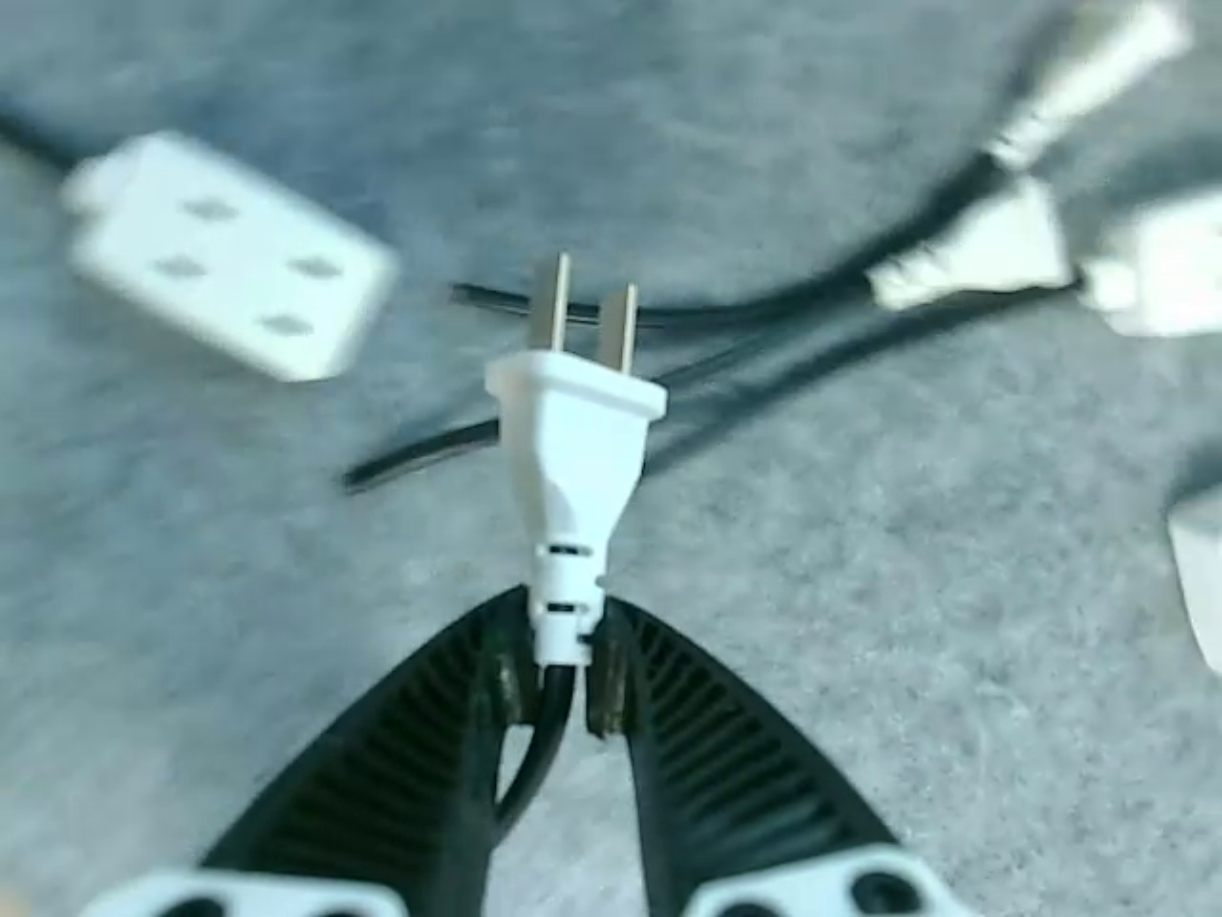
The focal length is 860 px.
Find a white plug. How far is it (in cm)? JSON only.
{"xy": [1152, 277], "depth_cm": 19.5}
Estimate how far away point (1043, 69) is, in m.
0.198
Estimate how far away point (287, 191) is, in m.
0.182
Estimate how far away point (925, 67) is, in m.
0.195
